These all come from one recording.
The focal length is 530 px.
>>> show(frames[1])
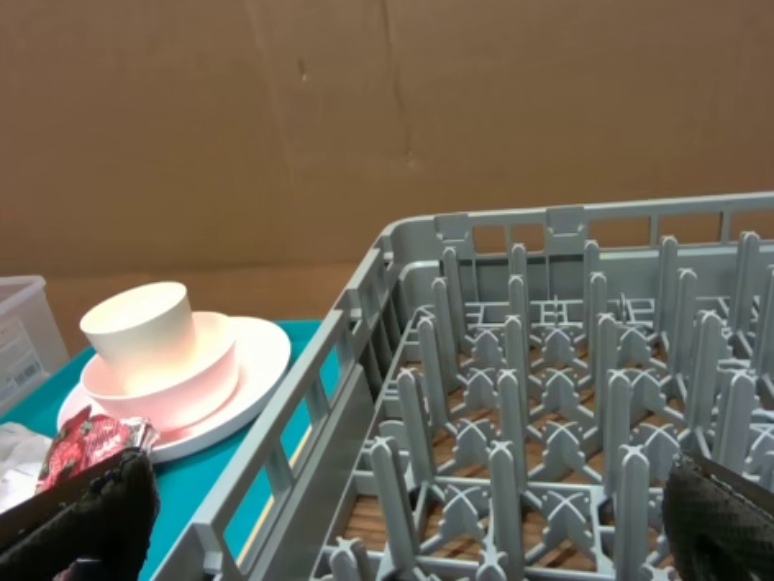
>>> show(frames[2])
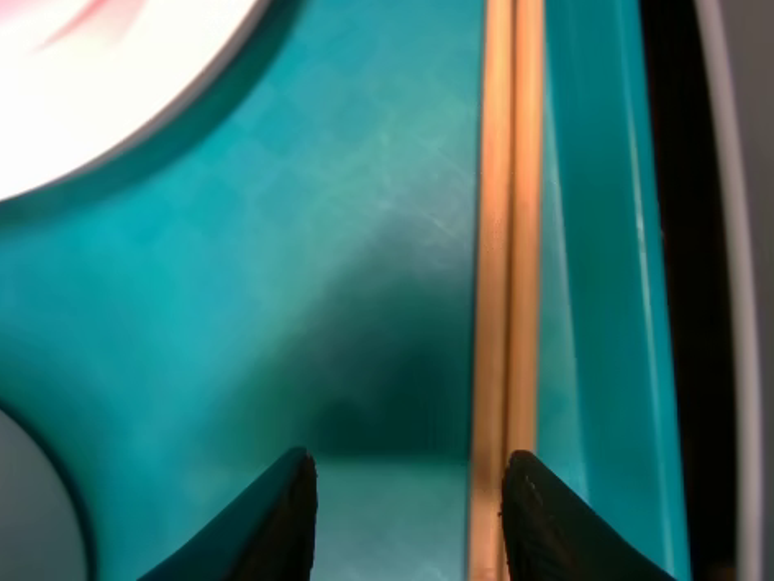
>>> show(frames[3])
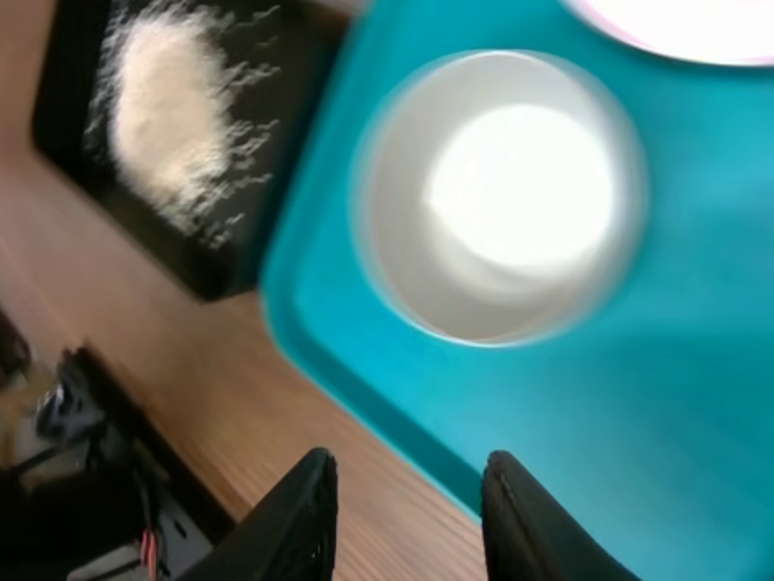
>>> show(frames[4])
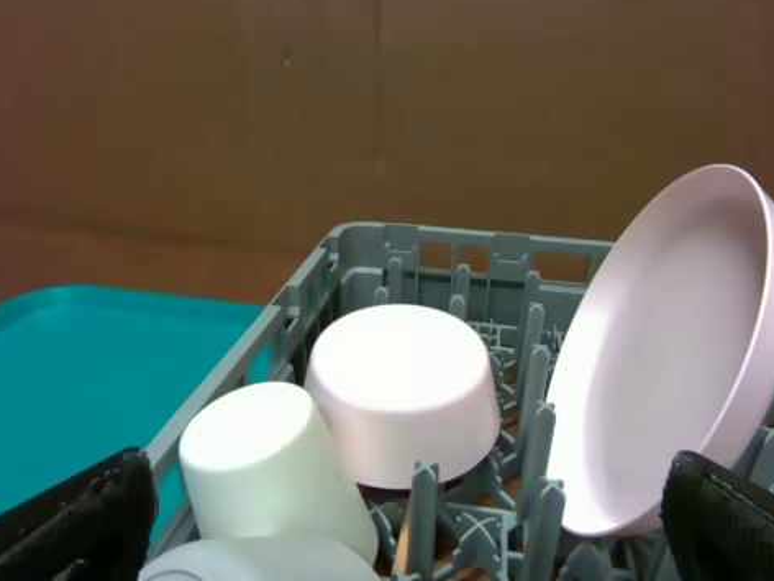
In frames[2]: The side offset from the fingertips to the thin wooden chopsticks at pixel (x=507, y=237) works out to twenty-three millimetres right.
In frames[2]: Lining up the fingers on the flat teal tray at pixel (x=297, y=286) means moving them twenty-six millimetres left and seventeen millimetres up.
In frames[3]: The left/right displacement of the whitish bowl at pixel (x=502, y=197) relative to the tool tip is forty-five millimetres right.
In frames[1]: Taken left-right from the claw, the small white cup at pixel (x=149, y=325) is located one hundred eighty-five millimetres left.
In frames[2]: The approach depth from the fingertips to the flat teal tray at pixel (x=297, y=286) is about forty-four millimetres.
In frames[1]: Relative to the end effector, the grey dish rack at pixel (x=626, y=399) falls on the right.
